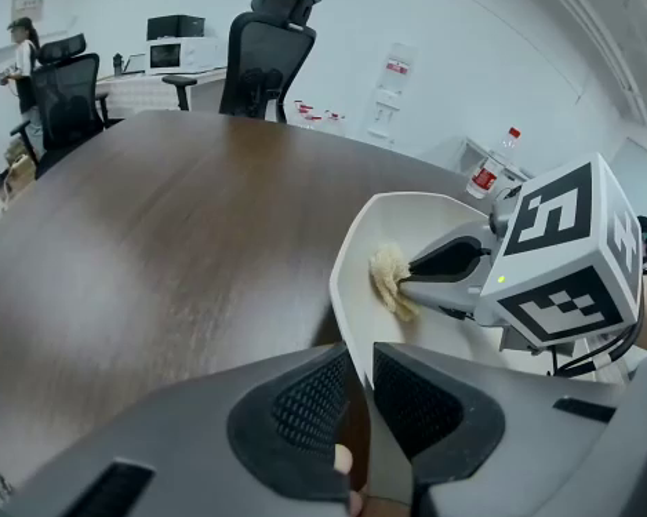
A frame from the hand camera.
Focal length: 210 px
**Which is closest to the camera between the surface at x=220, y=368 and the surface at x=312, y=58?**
the surface at x=220, y=368

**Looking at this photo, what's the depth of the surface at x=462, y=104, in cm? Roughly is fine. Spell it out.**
one hundred sixty-seven centimetres

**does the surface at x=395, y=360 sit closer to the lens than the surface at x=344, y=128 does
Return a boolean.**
true

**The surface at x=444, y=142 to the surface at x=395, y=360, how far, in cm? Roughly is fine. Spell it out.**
two hundred seventy-six centimetres

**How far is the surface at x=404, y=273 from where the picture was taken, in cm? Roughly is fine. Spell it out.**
twenty-one centimetres

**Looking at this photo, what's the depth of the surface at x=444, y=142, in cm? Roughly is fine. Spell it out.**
two hundred centimetres

